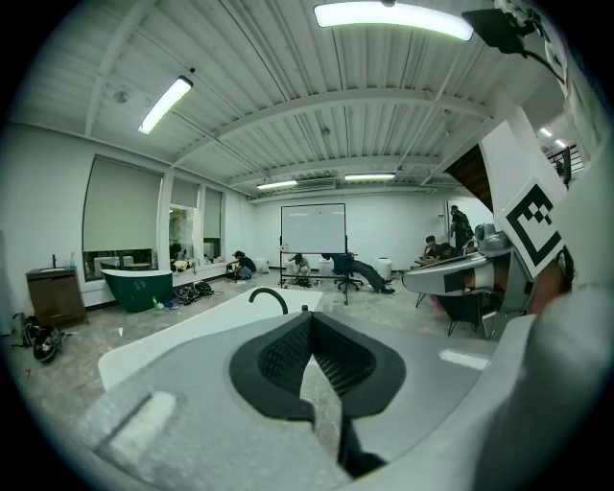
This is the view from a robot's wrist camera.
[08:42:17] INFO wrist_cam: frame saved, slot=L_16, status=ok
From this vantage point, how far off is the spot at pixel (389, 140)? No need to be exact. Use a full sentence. The range from the camera to the spot at pixel (389, 140) is 2.0 metres.
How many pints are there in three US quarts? There are six US pints in three US quarts.
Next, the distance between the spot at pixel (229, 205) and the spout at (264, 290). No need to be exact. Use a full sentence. A string stretched from the spot at pixel (229, 205) to the spout at (264, 290) would measure 4.1 metres.
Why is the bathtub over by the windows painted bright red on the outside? The tub by the windows is actually dark green on the outside, not red.
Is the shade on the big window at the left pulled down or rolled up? It is pulled most of the way down, leaving only a strip of glass uncovered at the bottom.
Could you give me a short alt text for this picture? Fisheye view past a dark gripper into a white-walled room with bathtubs, a whiteboard and several people in the background.
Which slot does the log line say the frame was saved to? The frame was saved to slot L_16.
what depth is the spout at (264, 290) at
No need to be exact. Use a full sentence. Along the camera's viewing axis, the spout at (264, 290) is 0.6 metres out.
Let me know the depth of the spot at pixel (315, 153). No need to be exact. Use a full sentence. The estimated depth of the spot at pixel (315, 153) from the camera is 2.6 metres.
